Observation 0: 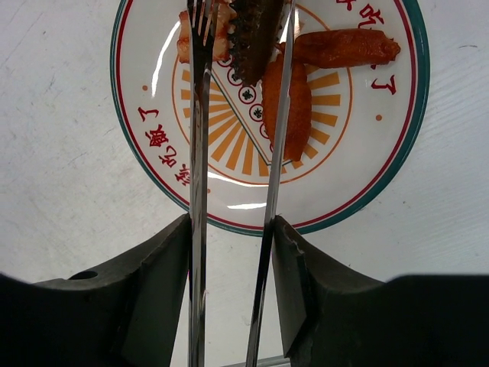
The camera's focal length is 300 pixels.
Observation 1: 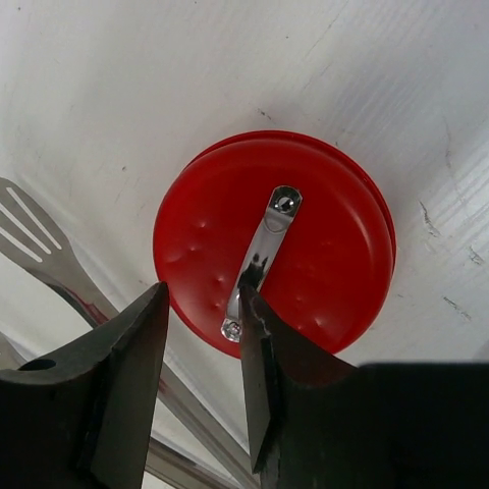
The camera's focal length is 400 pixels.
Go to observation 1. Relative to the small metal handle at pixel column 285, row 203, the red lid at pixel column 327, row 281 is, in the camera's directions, 0.019 m to the right, 0.030 m down and 0.010 m forward.
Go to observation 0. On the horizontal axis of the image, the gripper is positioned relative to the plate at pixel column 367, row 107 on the left.
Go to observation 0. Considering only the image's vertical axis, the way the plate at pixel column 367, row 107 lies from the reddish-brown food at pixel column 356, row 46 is down.
